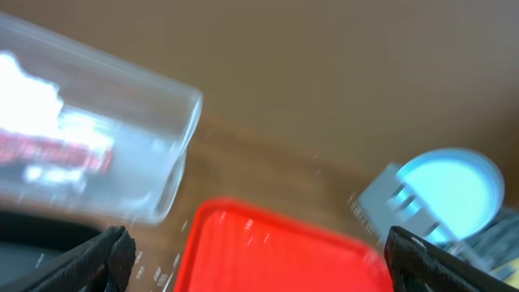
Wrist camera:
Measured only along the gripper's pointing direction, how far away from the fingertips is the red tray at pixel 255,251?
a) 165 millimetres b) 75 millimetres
a
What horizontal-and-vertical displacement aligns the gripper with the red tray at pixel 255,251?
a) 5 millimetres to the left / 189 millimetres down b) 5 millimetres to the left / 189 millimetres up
a
